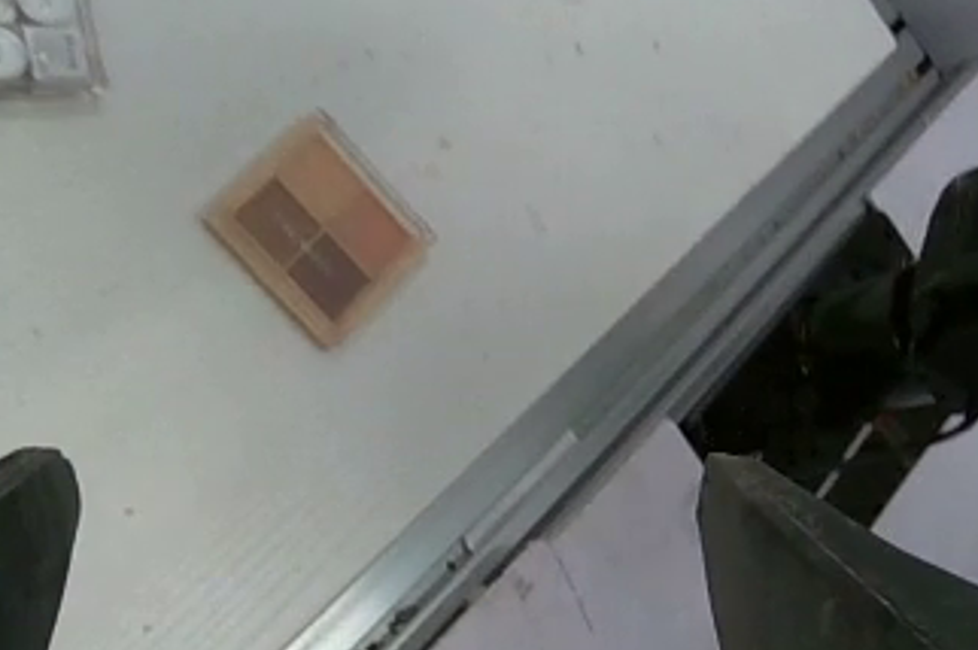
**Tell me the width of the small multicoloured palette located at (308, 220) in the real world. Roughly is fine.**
Approx. 7 cm.

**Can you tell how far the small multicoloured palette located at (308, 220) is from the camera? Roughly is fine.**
Approx. 45 cm.

